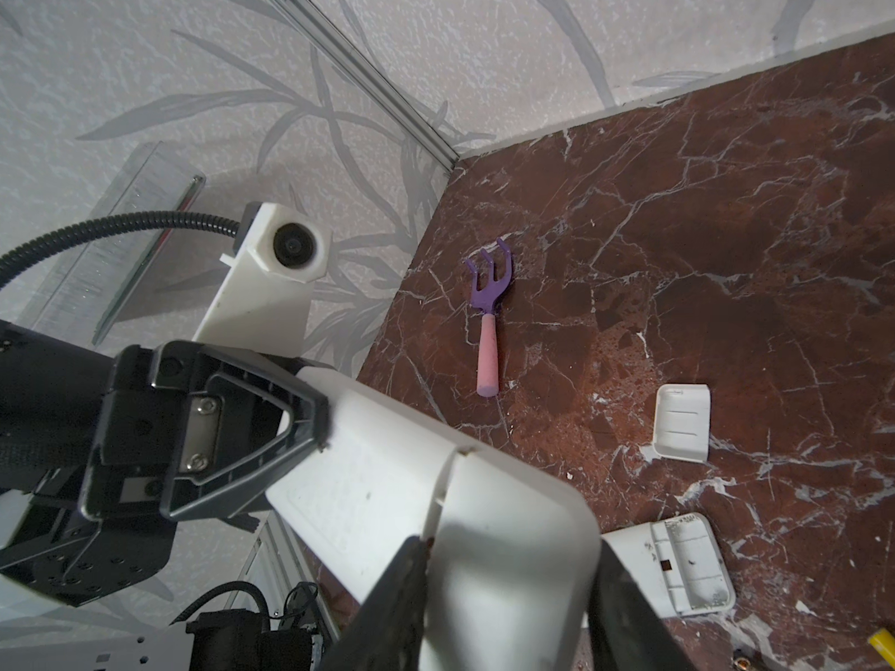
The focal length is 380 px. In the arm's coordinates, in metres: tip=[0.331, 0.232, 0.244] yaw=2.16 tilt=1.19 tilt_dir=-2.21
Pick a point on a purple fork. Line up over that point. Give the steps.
Purple fork: at (485, 297)
Where the gripper would land: (495, 554)
Offset right in the image ≈ -0.199 m
Offset up in the image ≈ 0.322 m
Image right, in the arm's axes = (cos(yaw), sin(yaw)) = (cos(2.16), sin(2.16)) = (-0.556, 0.831)
Image up, in the arm's axes = (-sin(yaw), cos(yaw)) = (-0.831, -0.556)
Move = offset right × image right + offset up × image up = -0.199 × (-0.556, 0.831) + 0.322 × (-0.831, -0.556) = (-0.157, -0.344) m
Goal = tip + move = (0.331, 0.232) + (-0.157, -0.344) = (0.174, -0.112) m
Length of the move = √((-0.157)² + (-0.344)²) = 0.378 m
Lined up before the move (within 0.02 m)? 0.378 ≥ 0.02, so no
